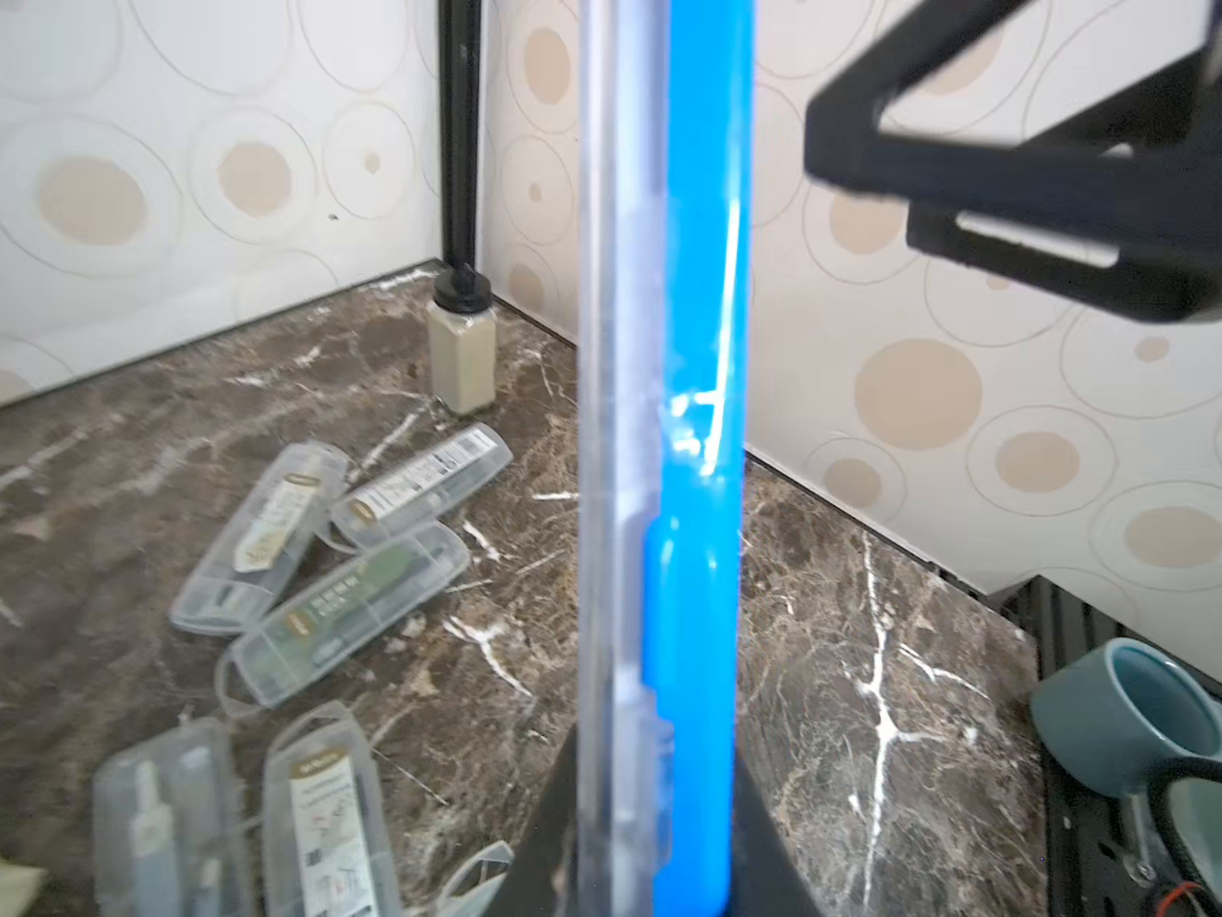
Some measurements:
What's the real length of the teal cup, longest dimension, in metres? 0.101 m
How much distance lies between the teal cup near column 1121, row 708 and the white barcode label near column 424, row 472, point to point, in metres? 0.477 m
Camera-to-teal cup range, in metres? 0.317 m
